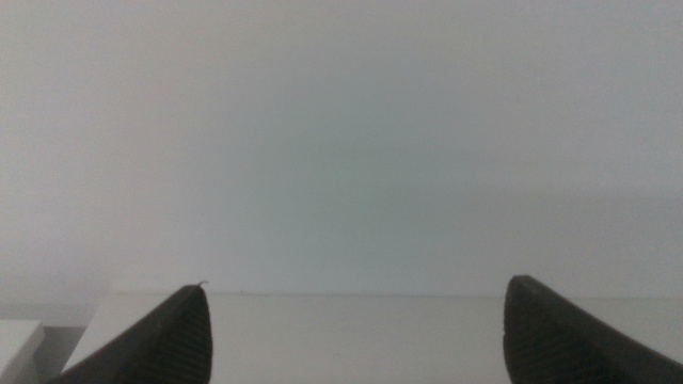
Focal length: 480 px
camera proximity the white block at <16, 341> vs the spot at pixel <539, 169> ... The white block at <16, 341>.
